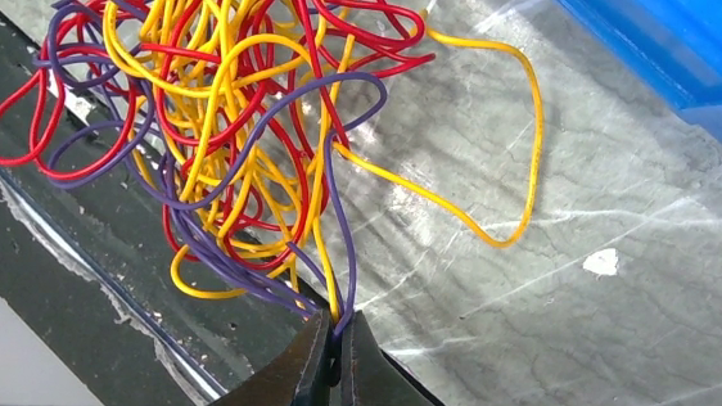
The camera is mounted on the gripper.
Operator: What's the approach distance from the fingertips to the blue bin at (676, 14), in mm? Leave out the unit.
Robot: 13
Operator: lateral offset of the blue bin from the gripper fingers, in mm?
Robot: right 65
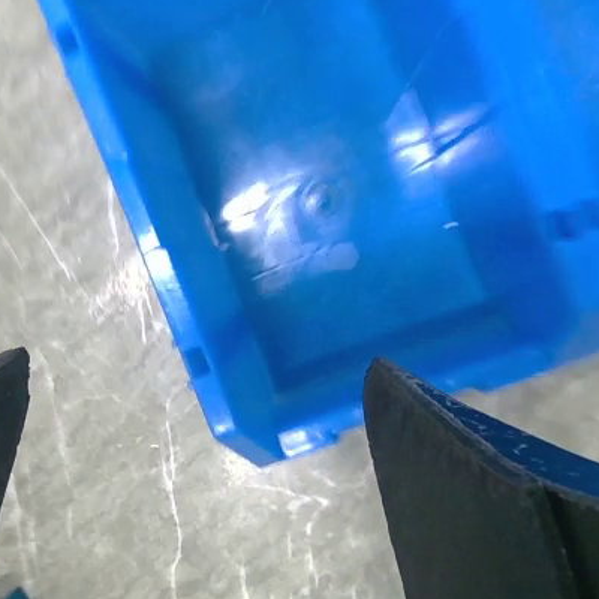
Operator: What's the approach distance from the fingertips to the blue bin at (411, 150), in mm? Leave out the unit.
Robot: 181
Operator: lateral offset of the blue bin from the gripper fingers, in mm?
Robot: right 107
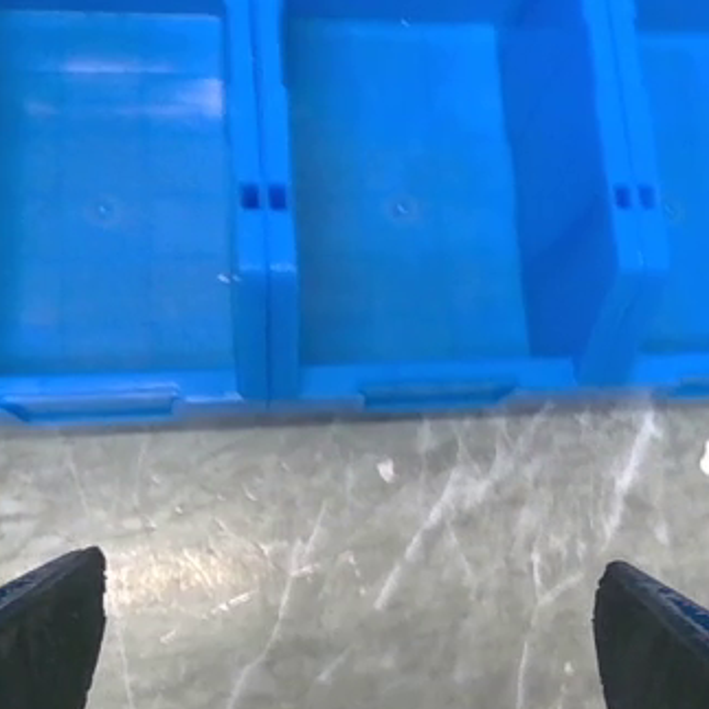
Operator: What's the approach distance from the fingertips to the blue bin at (55, 257), in mm? Leave out the unit.
Robot: 268
Operator: lateral offset of the blue bin at (55, 257) from the gripper fingers, in mm?
Robot: left 159
